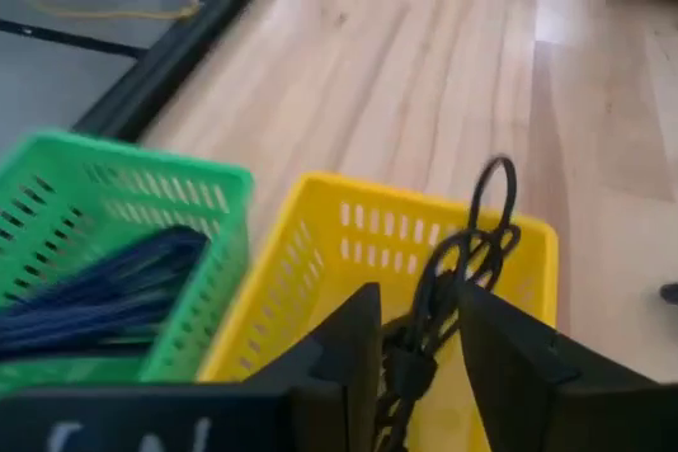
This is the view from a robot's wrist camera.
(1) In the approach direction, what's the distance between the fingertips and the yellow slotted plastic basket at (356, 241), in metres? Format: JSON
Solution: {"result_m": 0.092}
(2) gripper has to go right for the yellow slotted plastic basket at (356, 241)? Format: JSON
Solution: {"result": false}
